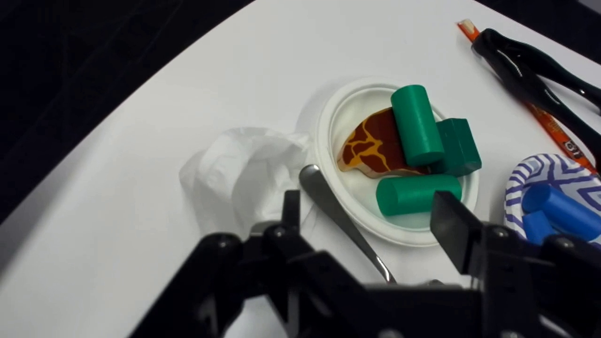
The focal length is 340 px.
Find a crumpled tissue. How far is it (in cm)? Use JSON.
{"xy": [243, 178], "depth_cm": 17.5}
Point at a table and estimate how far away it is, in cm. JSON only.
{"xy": [154, 154], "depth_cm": 23.0}
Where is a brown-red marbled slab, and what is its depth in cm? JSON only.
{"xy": [370, 145], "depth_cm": 27.4}
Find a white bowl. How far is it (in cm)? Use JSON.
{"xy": [323, 145], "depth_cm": 25.9}
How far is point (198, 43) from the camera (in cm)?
27.6
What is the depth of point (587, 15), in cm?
245.9
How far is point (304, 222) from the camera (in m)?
0.237
